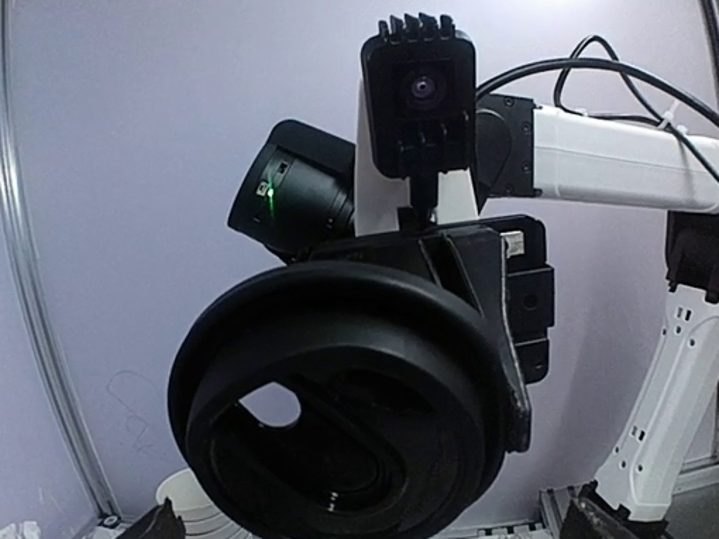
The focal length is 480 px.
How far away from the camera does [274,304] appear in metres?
0.102

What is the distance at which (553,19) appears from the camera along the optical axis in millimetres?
475

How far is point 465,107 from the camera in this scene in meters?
0.150

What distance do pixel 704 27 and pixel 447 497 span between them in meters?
0.642

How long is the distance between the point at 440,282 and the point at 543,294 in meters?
0.065

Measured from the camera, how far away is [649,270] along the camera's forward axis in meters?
0.509

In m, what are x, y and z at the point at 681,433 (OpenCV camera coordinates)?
(0.259, 0.129, 0.305)

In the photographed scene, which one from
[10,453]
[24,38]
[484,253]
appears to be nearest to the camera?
[484,253]

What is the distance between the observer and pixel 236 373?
3.69 inches

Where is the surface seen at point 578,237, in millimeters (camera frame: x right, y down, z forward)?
(256, -39, 517)

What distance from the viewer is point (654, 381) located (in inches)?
13.01

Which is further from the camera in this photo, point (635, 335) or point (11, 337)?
point (11, 337)

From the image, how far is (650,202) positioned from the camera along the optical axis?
0.273 m

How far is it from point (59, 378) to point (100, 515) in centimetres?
26.0

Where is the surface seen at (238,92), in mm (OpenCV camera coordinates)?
(-150, -220, 553)

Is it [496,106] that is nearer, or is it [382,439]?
[382,439]

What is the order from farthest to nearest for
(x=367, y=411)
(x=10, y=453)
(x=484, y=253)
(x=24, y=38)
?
(x=24, y=38), (x=10, y=453), (x=484, y=253), (x=367, y=411)

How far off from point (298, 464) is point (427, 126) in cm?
11.2

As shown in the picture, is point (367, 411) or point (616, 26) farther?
point (616, 26)

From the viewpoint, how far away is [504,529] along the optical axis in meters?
0.547

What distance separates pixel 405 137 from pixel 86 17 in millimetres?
681

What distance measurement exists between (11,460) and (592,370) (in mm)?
833

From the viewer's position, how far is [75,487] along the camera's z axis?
65.5 cm
